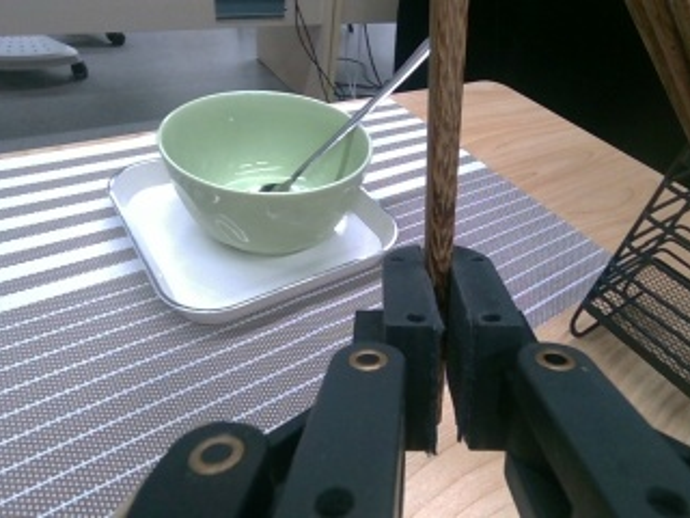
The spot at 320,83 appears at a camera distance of 1645 millimeters.
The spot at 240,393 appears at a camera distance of 229 millimeters.
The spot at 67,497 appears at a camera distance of 190 millimeters.
